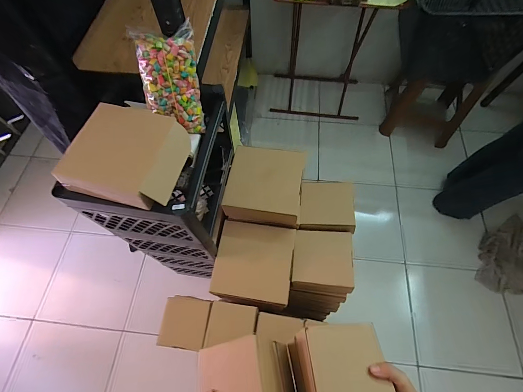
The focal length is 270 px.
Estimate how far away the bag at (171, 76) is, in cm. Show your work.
Edge pixels: (186, 19), (202, 133)
Actual size ≈ 22.5 cm
Apparent size = √((202 - 186)² + (133 - 19)²) = 115 px
Distance from the camera = focal length · actual size / apparent size = 270 · 22.5 / 115 = 52.8 cm
